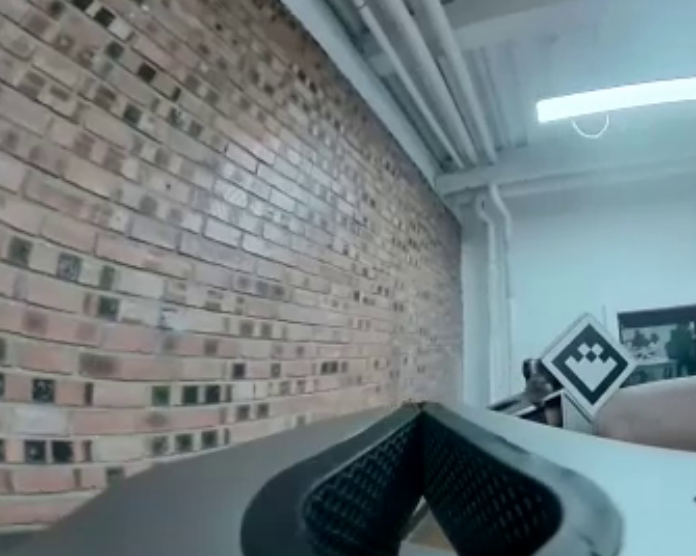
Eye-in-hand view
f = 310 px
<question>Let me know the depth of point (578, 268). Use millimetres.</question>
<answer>Somewhere near 2406 millimetres.</answer>
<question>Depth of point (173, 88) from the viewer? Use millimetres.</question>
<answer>The depth is 718 millimetres.</answer>
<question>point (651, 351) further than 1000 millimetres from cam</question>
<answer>Yes.</answer>
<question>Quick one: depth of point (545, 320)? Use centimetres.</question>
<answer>Roughly 254.5 centimetres.</answer>
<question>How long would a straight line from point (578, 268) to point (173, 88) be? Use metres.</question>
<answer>Estimated: 3.130 metres.</answer>
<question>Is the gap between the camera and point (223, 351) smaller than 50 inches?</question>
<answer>Yes.</answer>
